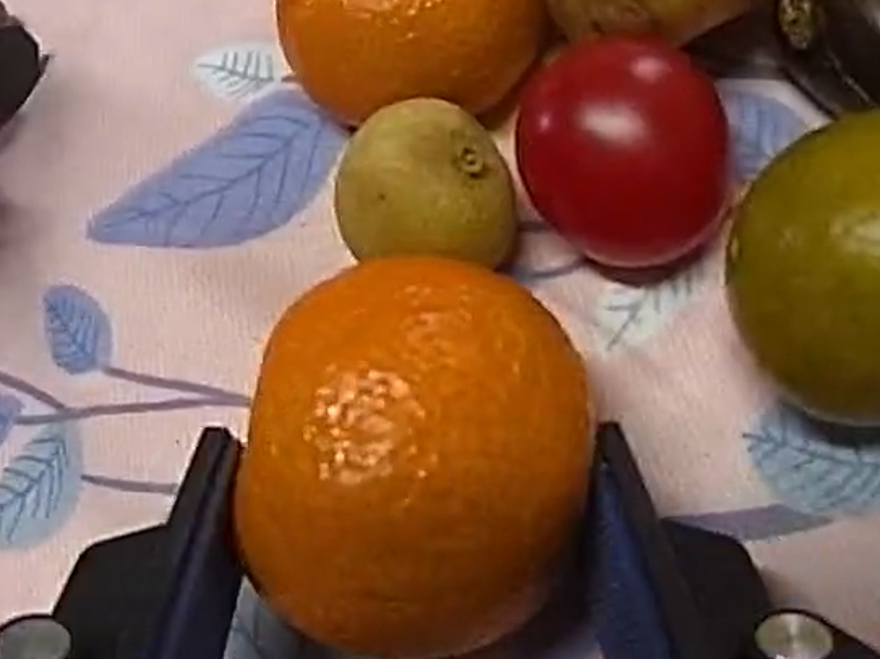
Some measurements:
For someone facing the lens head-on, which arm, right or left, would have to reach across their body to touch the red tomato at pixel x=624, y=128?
Right.
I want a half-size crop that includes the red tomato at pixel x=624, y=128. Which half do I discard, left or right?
Left.
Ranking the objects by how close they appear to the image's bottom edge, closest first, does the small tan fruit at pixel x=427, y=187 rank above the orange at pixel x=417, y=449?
No.
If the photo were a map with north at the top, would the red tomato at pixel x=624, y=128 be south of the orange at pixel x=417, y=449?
No.
